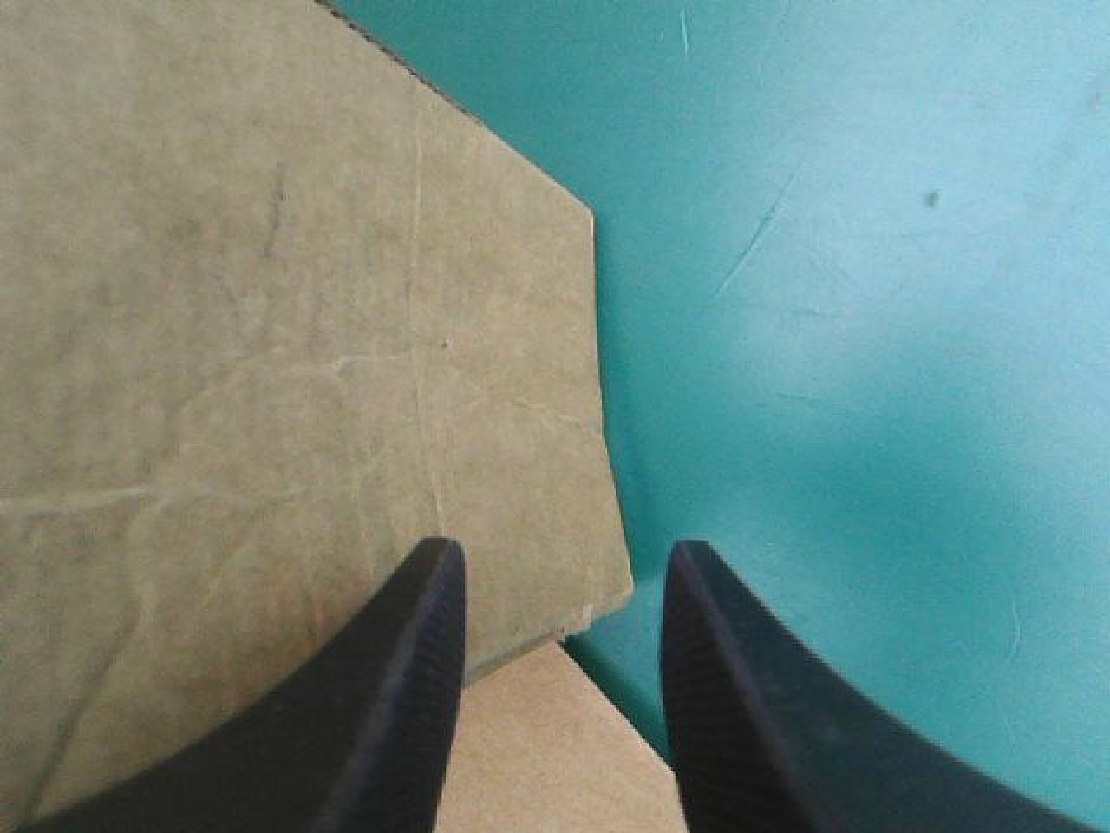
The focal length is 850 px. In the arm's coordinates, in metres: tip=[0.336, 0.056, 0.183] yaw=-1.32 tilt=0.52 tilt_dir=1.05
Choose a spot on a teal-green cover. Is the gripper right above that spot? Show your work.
Teal-green cover: pixel (866, 261)
Where the gripper would land: (717, 496)
Offset right in the image ≈ 0.035 m
Offset up in the image ≈ 0.061 m
Image right, in the arm's axes = (cos(yaw), sin(yaw)) = (cos(-1.32), sin(-1.32)) = (0.248, -0.969)
Image up, in the arm's axes = (-sin(yaw), cos(yaw)) = (0.969, 0.248)
Move = offset right × image right + offset up × image up = 0.035 × (0.248, -0.969) + 0.061 × (0.969, 0.248) = (0.068, -0.019) m
Target = tip + move = (0.336, 0.056) + (0.068, -0.019) = (0.404, 0.037) m
Length of the move = √(0.068² + (-0.019)²) = 0.071 m
Lined up (within 0.02 m)? 0.071 ≥ 0.02, so no
